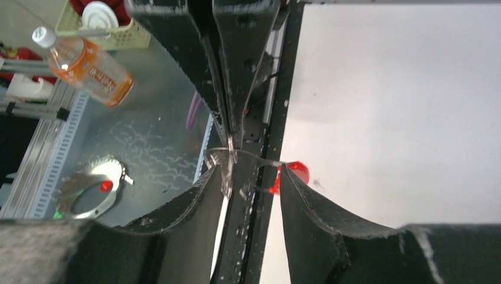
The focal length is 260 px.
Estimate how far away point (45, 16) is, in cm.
122.5
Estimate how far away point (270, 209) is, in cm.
47.8
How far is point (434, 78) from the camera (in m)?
0.487
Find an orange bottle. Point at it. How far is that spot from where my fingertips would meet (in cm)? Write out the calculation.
Where the fingertips would meet: at (249, 171), depth ≈ 14.9 cm
Orange bottle: at (85, 67), depth ≈ 48.8 cm
Forward = object depth - fingertip depth = 48.8 - 14.9 = 33.9 cm
Right of the fingertips ≈ -32.1 cm
Down from the fingertips ≈ -16.0 cm
Total distance = √(forward² + right² + down²) = √(33.9² + (-32.1)² + (-16.0)²) = 49.4 cm
